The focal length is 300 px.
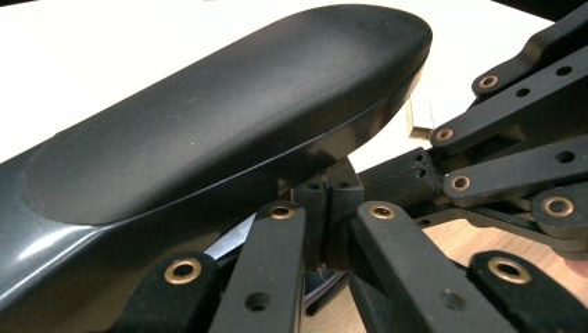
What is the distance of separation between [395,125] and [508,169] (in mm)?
121

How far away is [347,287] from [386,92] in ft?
0.297

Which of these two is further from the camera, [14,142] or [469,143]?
[14,142]

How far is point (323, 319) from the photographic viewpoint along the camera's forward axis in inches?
4.59

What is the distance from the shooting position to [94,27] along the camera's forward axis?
28.0 centimetres

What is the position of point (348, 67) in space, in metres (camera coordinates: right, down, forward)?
(0.011, -0.020, 0.061)

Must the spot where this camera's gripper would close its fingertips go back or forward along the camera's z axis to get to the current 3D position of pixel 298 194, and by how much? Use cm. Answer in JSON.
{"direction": "back", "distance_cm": 4.6}

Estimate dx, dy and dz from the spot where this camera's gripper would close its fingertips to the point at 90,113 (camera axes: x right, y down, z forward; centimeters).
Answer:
(-14.4, -3.7, 8.5)

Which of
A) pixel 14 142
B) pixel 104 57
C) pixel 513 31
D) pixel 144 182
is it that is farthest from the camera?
pixel 513 31

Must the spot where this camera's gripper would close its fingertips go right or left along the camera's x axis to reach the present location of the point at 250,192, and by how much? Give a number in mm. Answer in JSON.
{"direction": "left", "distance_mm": 18}

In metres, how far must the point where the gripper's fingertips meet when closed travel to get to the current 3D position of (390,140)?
0.088

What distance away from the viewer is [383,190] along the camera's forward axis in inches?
3.89

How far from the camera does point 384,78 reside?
0.201 ft

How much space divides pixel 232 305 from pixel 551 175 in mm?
73

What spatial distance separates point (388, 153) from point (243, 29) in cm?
18.8

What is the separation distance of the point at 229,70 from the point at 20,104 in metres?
0.222

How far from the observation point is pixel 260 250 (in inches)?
1.94

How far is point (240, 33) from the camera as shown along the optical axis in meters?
0.273

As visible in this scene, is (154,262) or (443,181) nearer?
(154,262)

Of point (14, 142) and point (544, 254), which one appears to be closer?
point (544, 254)

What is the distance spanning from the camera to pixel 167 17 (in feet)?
0.970

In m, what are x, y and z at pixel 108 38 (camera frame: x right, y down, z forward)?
(-0.165, -0.114, 0.265)

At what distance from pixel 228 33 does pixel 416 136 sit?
19.1 cm

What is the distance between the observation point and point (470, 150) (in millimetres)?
94

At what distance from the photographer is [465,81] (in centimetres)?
22.8

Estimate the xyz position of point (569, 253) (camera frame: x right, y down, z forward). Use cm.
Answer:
(6.5, 2.0, 7.1)

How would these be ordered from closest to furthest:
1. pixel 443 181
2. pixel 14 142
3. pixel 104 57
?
pixel 443 181 → pixel 14 142 → pixel 104 57
